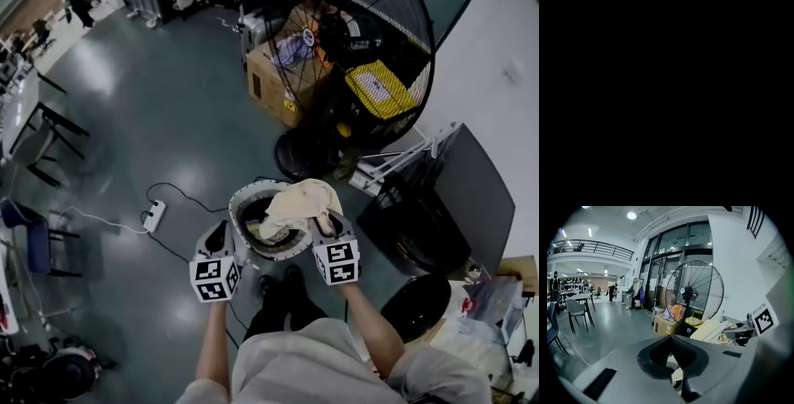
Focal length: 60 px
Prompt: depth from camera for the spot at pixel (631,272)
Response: 3.06 meters

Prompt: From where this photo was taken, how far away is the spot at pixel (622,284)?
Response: 3.33 meters

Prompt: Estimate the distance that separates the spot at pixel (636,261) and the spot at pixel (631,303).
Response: 2.54 meters

